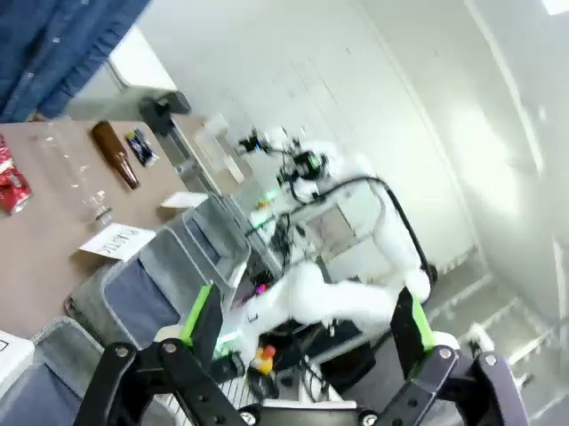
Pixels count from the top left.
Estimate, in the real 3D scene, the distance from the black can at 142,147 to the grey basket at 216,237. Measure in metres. 0.362 m.
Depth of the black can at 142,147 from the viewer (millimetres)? 854 mm.
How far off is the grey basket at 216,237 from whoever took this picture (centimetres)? 101.1 cm.
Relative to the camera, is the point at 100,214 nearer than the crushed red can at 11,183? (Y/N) N.
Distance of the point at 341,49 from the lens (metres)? 2.931 m.
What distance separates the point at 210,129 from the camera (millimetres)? 2229 mm.
